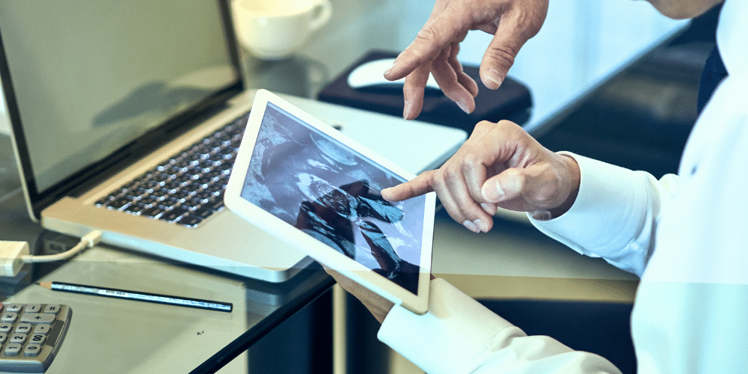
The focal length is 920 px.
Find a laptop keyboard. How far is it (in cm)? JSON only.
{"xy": [184, 180], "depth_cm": 96.5}
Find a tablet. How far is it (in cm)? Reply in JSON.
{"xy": [332, 202], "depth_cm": 74.6}
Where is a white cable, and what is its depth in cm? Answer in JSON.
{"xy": [69, 253], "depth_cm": 87.6}
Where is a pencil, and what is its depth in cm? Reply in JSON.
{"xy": [137, 295], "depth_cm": 83.2}
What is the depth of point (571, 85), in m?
1.187
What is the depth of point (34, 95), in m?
0.924
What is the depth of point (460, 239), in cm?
80.3
